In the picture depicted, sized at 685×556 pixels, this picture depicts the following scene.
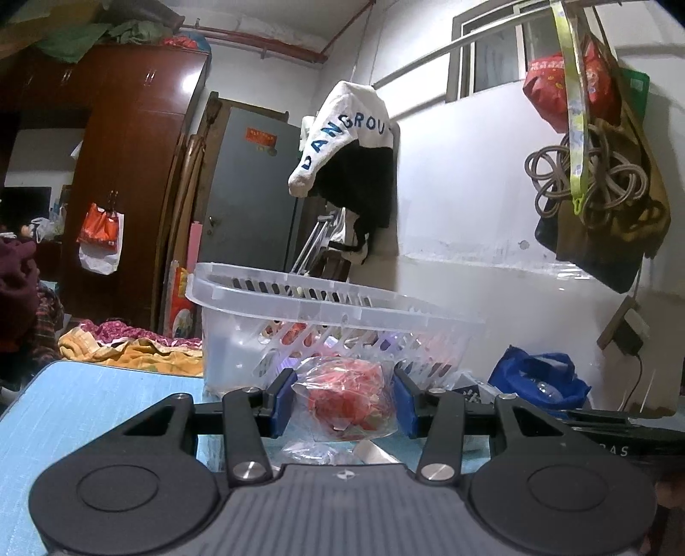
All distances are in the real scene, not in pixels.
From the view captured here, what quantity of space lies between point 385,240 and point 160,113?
1.840 metres

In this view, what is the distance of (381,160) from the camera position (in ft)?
4.361

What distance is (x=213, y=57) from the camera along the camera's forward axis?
2.127 metres

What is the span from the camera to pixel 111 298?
5.905 ft

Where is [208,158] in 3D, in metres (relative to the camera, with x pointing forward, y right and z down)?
(2.293, -1.119, -1.215)

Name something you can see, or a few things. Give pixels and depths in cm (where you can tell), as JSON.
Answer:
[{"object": "clear slotted plastic basket", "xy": [300, 308]}, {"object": "light blue table", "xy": [86, 419], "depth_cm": 18.3}, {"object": "blue bag", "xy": [540, 381], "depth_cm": 66.2}]

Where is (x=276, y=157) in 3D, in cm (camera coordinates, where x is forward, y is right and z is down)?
(245.3, -55.5, -123.7)

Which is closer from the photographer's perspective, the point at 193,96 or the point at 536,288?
the point at 536,288

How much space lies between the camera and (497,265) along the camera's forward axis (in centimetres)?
86.3

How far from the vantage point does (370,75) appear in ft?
5.448

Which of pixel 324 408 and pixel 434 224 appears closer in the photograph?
pixel 324 408

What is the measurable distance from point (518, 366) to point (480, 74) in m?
1.186

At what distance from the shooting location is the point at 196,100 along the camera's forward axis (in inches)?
79.04

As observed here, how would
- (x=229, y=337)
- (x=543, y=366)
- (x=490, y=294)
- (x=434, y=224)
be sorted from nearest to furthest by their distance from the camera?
(x=229, y=337) → (x=543, y=366) → (x=490, y=294) → (x=434, y=224)

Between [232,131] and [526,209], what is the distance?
2347 millimetres

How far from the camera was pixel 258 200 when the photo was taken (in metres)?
2.480

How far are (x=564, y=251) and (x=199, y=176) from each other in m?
2.658

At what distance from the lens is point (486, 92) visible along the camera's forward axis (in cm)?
89.0
